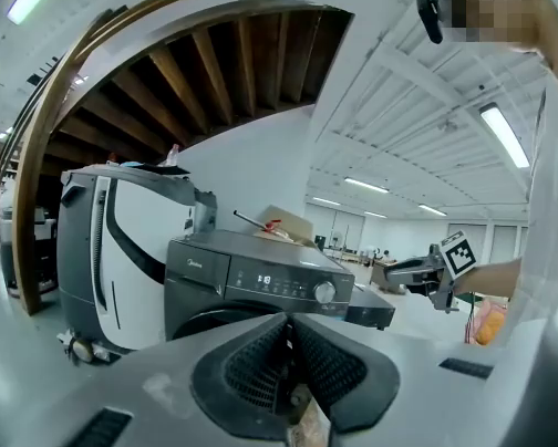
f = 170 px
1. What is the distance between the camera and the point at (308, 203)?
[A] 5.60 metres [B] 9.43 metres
[A] 5.60 metres
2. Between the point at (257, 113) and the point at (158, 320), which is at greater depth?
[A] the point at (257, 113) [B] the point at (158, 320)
[A] the point at (257, 113)
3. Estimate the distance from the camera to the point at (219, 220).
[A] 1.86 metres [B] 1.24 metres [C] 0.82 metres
[A] 1.86 metres
